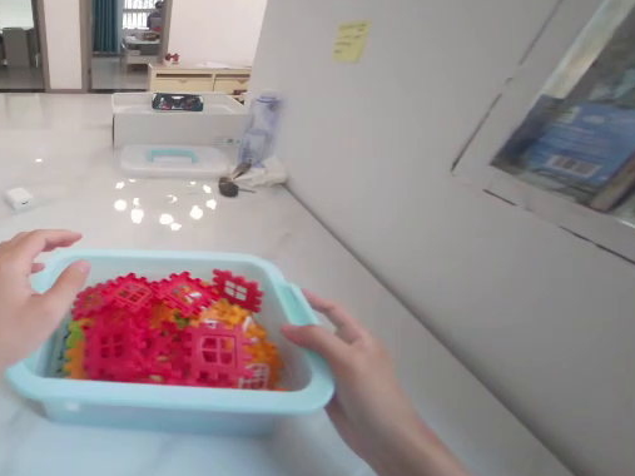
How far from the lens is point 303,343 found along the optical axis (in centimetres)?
35.9

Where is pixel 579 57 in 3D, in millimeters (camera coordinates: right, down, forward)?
(211, -211, 445)

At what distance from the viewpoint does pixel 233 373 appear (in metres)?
0.347

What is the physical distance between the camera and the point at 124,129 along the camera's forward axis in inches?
35.16

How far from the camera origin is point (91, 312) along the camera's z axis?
14.51 inches

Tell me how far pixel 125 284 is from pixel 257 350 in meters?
0.136

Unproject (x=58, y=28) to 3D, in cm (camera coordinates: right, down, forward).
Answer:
(-229.9, -273.4, 290.5)

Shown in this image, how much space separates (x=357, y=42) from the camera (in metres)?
0.629

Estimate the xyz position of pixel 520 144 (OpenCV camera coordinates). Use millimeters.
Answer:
(184, -129, 507)

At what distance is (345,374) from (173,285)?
0.512 feet

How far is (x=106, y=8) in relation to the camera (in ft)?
16.729

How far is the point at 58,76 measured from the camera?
131.98 inches

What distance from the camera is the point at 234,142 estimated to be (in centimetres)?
100.1

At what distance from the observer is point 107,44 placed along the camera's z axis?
5794mm
